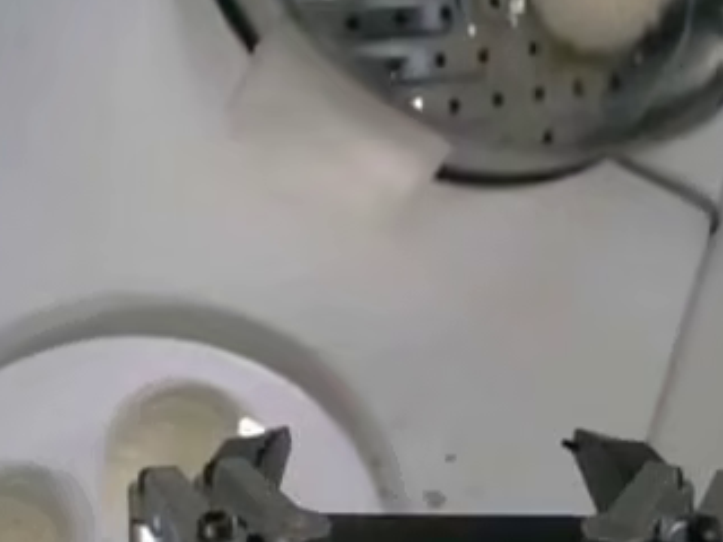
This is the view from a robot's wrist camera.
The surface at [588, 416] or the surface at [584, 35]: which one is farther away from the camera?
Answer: The surface at [588, 416]
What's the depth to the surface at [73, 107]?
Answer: 44.5 cm
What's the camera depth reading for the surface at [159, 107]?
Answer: 45.9 cm
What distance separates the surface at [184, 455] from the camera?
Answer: 44.0 cm
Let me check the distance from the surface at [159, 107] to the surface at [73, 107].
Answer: 4.9 cm
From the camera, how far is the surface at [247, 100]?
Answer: 28.6 cm
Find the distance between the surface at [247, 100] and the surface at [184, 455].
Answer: 23.9 cm
